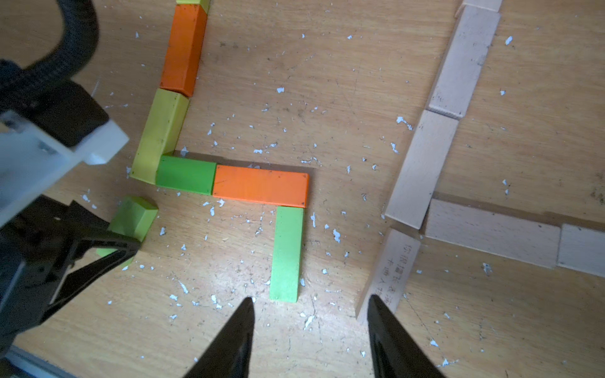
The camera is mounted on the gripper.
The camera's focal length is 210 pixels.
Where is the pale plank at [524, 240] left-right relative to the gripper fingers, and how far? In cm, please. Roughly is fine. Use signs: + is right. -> +16
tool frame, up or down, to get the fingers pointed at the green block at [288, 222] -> down
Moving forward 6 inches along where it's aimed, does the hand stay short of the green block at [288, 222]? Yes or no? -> no
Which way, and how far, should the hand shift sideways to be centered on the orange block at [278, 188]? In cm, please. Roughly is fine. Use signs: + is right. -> -3
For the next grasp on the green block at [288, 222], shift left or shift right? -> left
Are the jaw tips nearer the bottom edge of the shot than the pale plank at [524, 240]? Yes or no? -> yes
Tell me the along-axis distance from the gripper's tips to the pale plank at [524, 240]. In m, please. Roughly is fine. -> 0.06
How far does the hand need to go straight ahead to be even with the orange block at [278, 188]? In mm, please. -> 107
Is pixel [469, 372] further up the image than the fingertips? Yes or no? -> no
